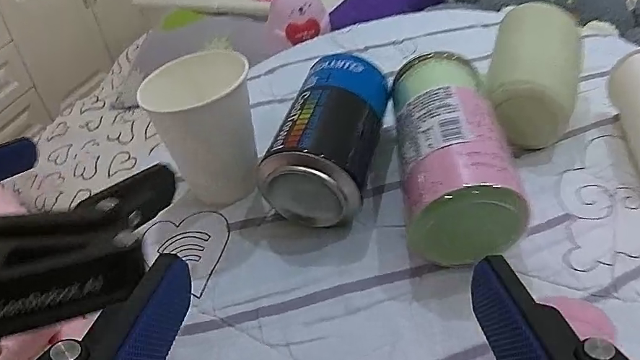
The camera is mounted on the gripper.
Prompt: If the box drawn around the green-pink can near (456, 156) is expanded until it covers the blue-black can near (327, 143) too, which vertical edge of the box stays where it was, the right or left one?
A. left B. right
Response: B. right

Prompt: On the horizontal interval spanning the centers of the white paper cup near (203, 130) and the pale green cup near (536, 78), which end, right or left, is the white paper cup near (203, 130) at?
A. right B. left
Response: B. left

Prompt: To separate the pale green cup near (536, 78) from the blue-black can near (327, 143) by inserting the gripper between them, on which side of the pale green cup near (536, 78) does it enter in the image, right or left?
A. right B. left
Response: B. left

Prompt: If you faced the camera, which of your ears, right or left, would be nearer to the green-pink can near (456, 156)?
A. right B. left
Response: B. left

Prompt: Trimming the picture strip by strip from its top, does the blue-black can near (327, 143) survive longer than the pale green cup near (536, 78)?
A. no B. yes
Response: B. yes

